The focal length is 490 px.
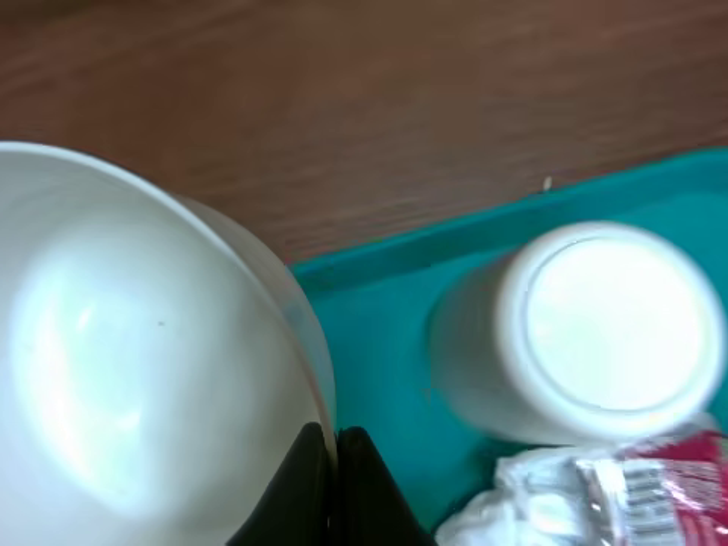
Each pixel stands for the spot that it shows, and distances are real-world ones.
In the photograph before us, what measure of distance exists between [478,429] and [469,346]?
5.7 centimetres

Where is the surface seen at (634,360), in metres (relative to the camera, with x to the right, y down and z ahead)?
(0.070, 0.023, 0.131)

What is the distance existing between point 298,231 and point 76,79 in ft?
0.495

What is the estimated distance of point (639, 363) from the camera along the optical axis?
131mm

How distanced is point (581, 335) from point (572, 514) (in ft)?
0.273

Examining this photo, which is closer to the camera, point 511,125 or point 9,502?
point 9,502

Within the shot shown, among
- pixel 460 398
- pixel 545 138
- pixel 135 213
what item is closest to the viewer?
pixel 135 213

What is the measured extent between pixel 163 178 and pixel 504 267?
175 mm

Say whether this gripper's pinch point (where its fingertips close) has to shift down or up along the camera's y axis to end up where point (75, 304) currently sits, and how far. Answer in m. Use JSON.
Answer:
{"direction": "up", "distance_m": 0.025}

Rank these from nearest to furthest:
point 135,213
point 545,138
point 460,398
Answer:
1. point 135,213
2. point 460,398
3. point 545,138

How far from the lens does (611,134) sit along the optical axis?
23.7 cm

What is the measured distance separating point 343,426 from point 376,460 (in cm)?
13.7

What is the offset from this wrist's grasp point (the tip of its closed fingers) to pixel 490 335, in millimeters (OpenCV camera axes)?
(42, -16, 47)

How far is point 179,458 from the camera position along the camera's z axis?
14.1 cm

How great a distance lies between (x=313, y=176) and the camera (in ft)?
0.778

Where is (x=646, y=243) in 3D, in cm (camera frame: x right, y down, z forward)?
(7.6, -0.8, 13.6)

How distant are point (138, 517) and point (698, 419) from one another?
17.4 centimetres

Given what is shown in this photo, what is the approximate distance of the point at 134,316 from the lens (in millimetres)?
141

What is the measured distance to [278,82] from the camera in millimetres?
249

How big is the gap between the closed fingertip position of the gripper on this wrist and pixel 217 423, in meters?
0.059

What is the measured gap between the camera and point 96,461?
14.2 centimetres

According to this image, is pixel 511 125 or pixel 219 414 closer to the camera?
pixel 219 414

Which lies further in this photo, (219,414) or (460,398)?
(460,398)

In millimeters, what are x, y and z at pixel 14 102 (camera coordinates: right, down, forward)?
(-189, -92, 253)

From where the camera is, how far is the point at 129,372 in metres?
0.143

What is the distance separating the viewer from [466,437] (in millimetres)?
206

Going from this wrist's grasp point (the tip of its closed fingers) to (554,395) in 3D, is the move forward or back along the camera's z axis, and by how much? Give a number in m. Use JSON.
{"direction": "forward", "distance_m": 0.035}
